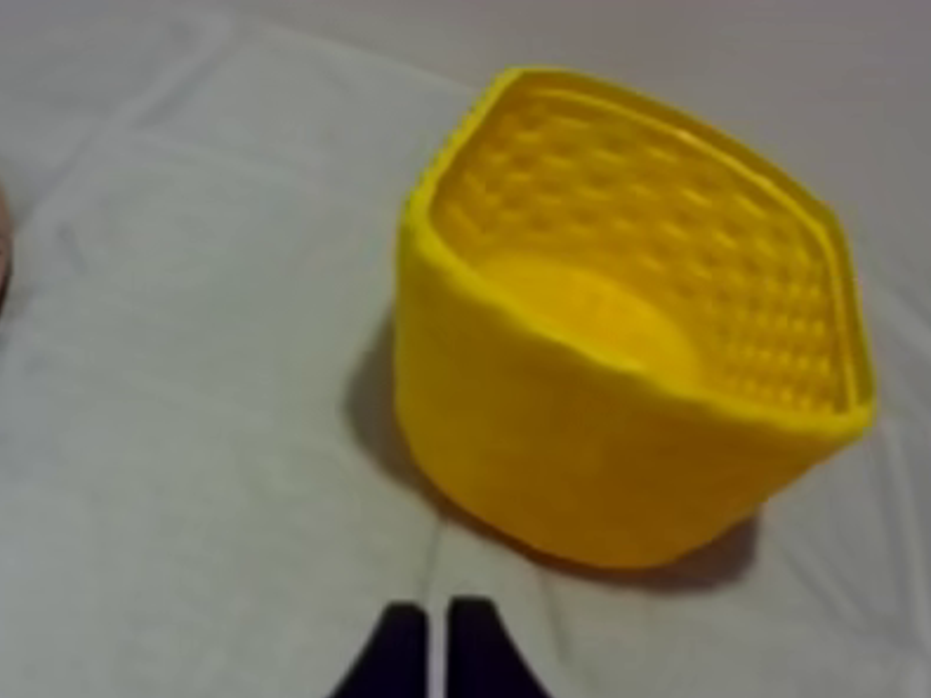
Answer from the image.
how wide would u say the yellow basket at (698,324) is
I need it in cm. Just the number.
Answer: 16.0
